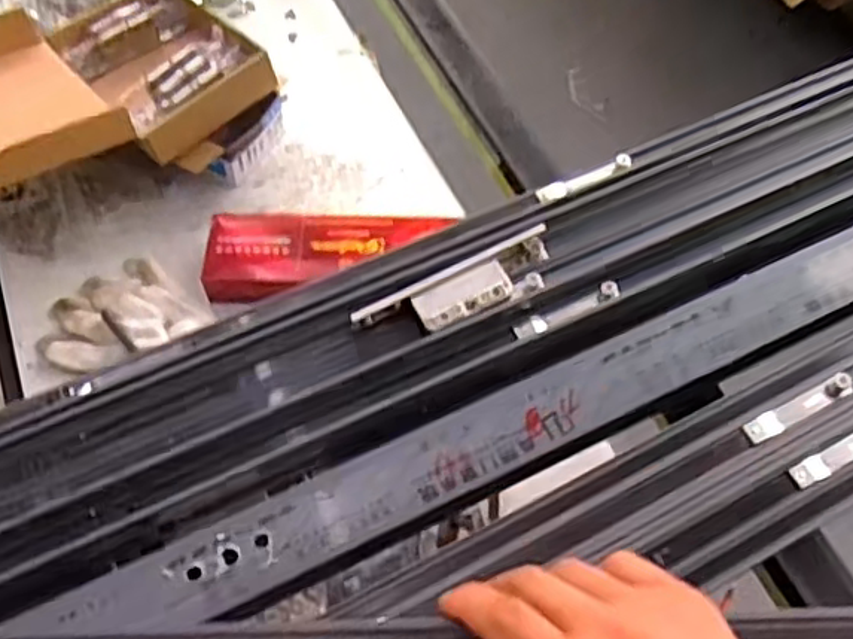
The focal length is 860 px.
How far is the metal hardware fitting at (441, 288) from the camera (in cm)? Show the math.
Endpoints: (351, 323), (546, 229)
True size ~ 15.6 cm
Size in pixels = sqrt((546 - 351)**2 + (323 - 229)**2) = 216 px
Distance from the camera = focal length * true size / size in pixels = 860 * 15.6 / 216 = 62.1 cm
